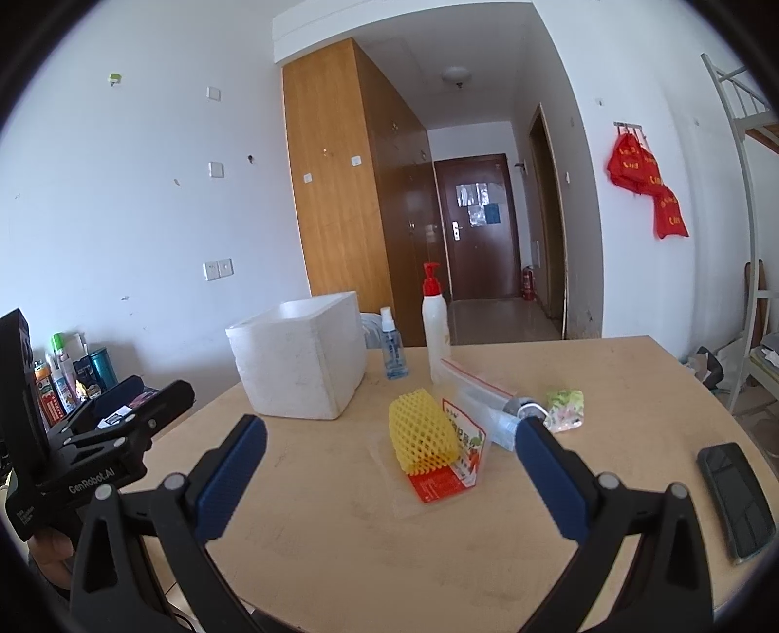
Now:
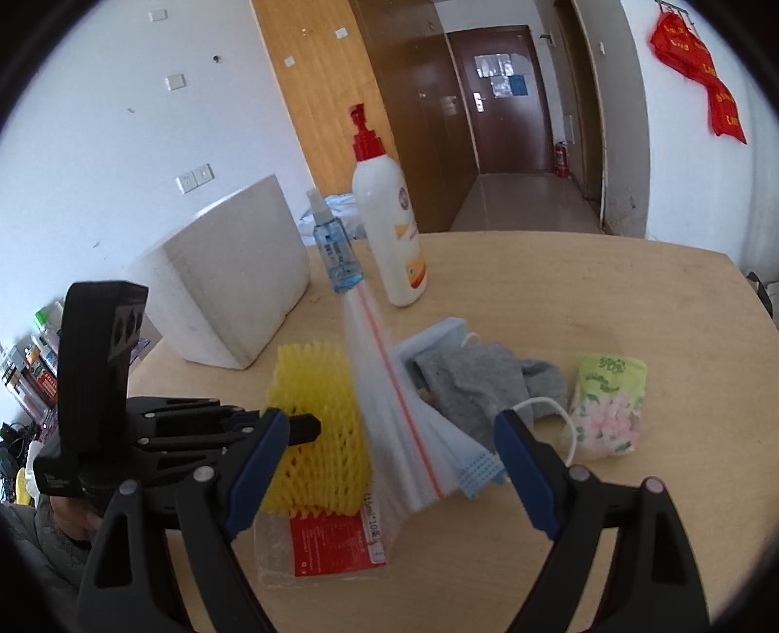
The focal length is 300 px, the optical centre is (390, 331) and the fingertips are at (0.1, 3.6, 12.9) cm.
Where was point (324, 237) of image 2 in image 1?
[389, 340]
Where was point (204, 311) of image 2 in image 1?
[322, 371]
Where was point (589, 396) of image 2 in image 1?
[554, 406]
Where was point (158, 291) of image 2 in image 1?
[276, 352]
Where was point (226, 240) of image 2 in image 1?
[338, 327]
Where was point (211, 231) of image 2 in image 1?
[333, 318]
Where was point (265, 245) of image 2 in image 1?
[350, 339]
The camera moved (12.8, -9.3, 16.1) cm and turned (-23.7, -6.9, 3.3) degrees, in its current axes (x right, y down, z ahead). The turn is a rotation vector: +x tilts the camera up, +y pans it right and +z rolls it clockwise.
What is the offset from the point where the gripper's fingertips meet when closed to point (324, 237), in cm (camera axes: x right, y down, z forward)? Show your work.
Match in image 1: (389, 340)
Lens distortion: small
Without the rotation = (389, 340) rotated by (23.7, 6.9, -3.3) degrees = (424, 208)
Disparity in x = 424 - 324 = 100 px
Pixels from centre = 424 - 390 = 34 px
Depth = (focal length · move right - pixels from centre · move ahead) / disparity = (300 · 12.8 - 34 · 16.1) / 100 = (3840 - 547.4) / 100 = 3292.6 / 100 = 32.9 cm
Right of the camera ≈ -7.6 cm
Down from the camera ≈ -10.9 cm
Offset = (right, down, depth) - fingertips = (-7.6, -10.9, 32.9) - (0.1, 3.6, 12.9) = (-7.7, -14.5, 20.0) cm
Would the fingertips close on that exact spot? no
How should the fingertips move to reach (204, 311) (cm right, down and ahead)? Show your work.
Match in image 1: (322, 371)
Lens distortion: too large to triangulate
Estimated depth ≈ 23.8 cm
Right of the camera ≈ -17.2 cm
Down from the camera ≈ -1.9 cm
Offset = (right, down, depth) - fingertips = (-17.2, -1.9, 23.8) - (0.1, 3.6, 12.9) = (-17.3, -5.5, 10.9) cm
Would the fingertips close on that exact spot? no
